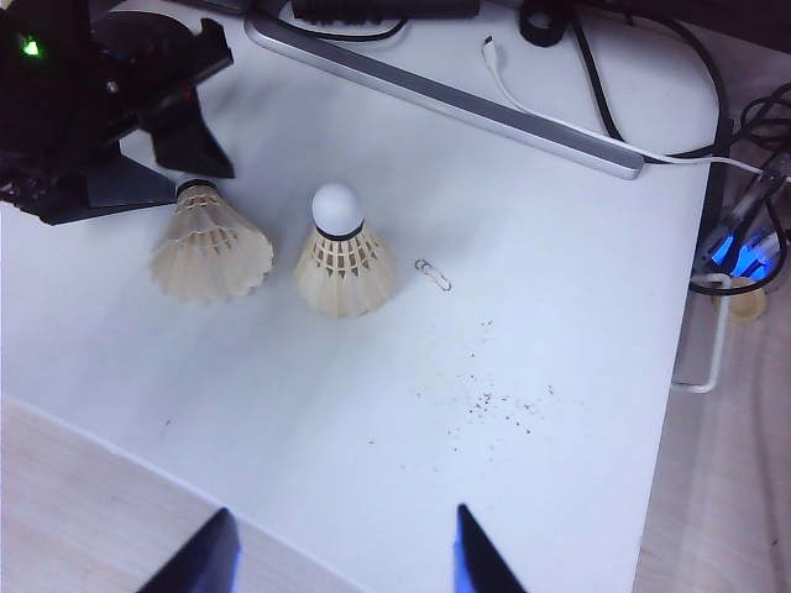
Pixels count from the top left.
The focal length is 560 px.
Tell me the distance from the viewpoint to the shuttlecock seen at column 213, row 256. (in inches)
13.2 inches
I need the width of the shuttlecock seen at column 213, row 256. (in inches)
2.3 inches
